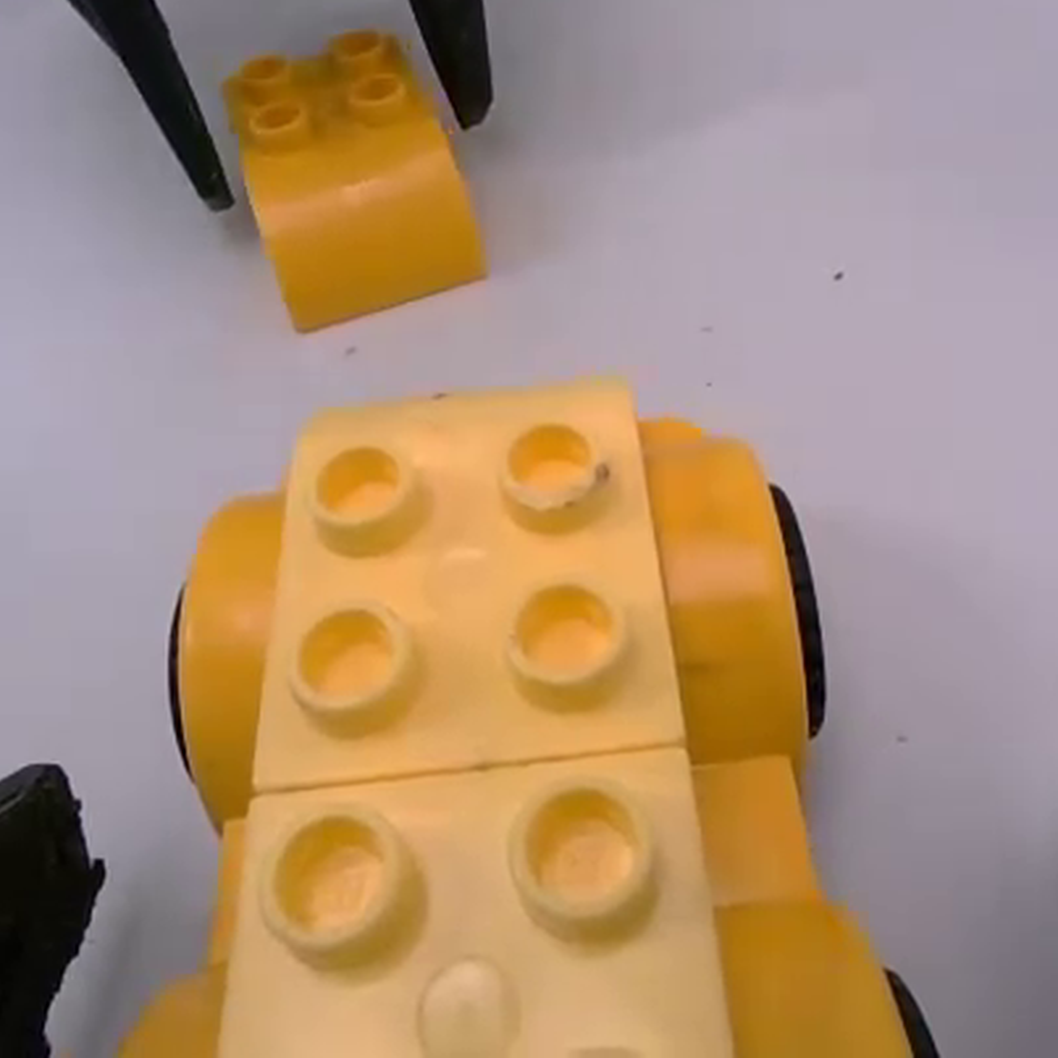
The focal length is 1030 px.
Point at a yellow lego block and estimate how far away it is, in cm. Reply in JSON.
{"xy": [350, 171], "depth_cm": 16.0}
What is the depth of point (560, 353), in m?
0.16
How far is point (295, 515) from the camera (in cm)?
9.2
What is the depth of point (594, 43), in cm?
21.5
